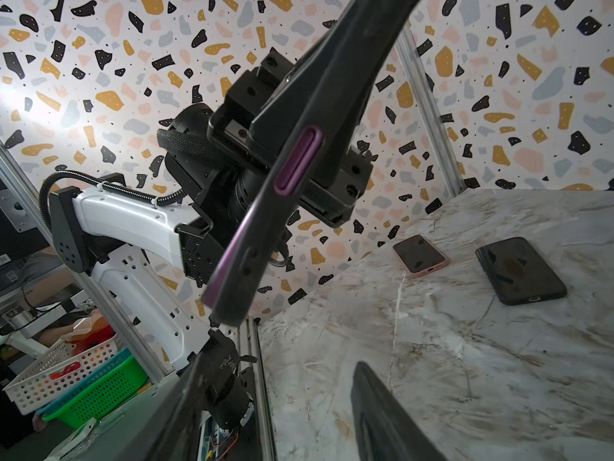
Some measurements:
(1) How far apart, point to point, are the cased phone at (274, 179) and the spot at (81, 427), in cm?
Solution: About 92.5 centimetres.
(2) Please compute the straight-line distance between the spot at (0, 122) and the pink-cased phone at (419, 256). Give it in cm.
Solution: About 100.9 centimetres.
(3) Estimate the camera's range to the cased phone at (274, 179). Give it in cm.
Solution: About 7.1 centimetres.
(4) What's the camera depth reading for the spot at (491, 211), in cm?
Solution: About 64.3 centimetres.
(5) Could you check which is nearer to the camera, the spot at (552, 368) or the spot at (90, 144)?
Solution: The spot at (552, 368).
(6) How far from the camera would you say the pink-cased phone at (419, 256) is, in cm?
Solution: About 60.2 centimetres.
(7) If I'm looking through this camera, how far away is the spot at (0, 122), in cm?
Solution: About 52.6 centimetres.
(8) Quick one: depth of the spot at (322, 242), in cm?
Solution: About 78.3 centimetres.
